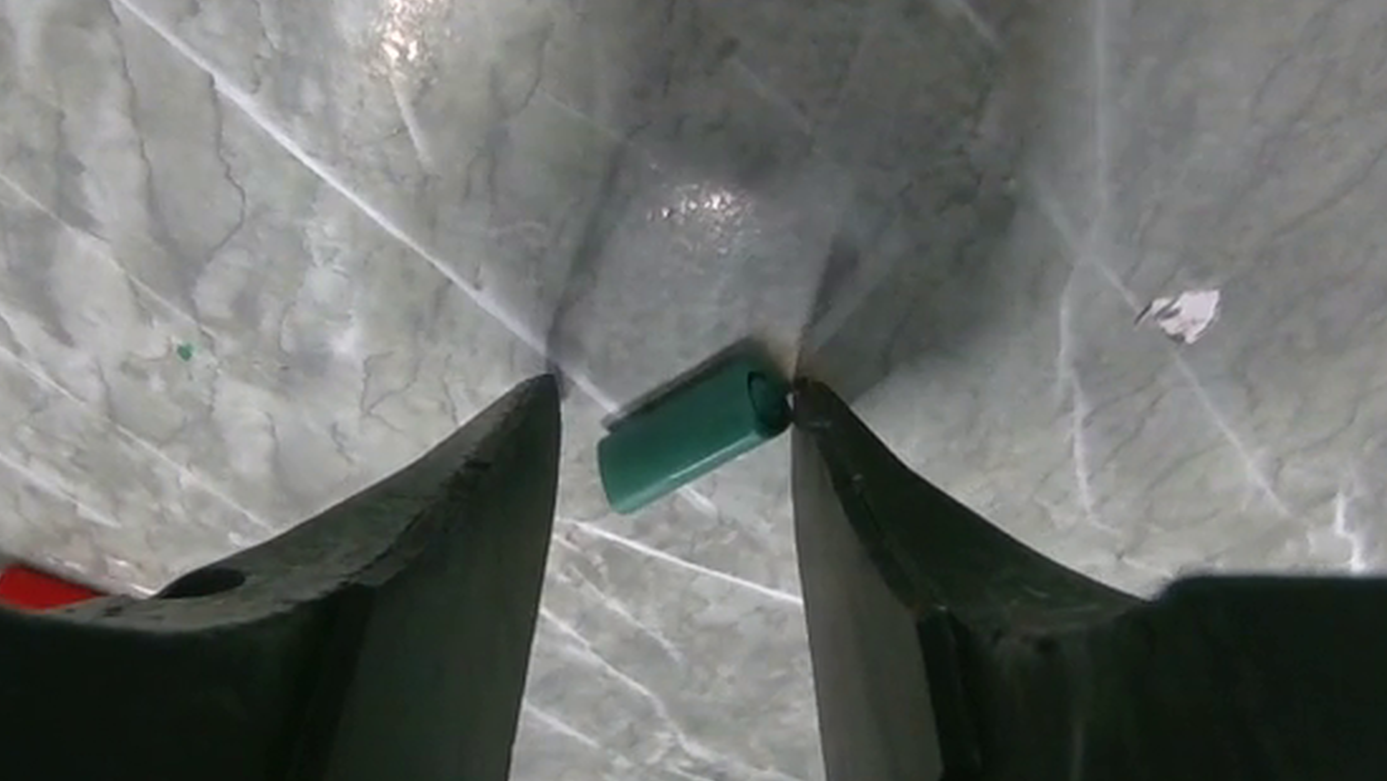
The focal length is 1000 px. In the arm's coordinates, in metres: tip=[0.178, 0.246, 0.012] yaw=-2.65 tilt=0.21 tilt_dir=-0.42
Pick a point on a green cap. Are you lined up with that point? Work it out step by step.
Green cap: at (690, 435)
Going straight down, the gripper lands at: (670, 409)
Gap right in the image ~ 0.004 m
Gap up in the image ~ -0.001 m
Image right, in the arm's axes = (cos(yaw), sin(yaw)) = (cos(-2.65), sin(-2.65)) = (-0.882, -0.472)
Image up, in the arm's axes = (-sin(yaw), cos(yaw)) = (0.472, -0.882)
Move = gap right * image right + gap up * image up = 0.004 * (-0.882, -0.472) + (-0.001) * (0.472, -0.882) = (-0.004, -0.001) m
New position = tip + move = (0.178, 0.246) + (-0.004, -0.001) = (0.174, 0.245) m
Length of the move = sqrt((-0.004)**2 + (-0.001)**2) = 0.004 m
Lined up (within 0.02 m)? 0.004 < 0.02, so yes
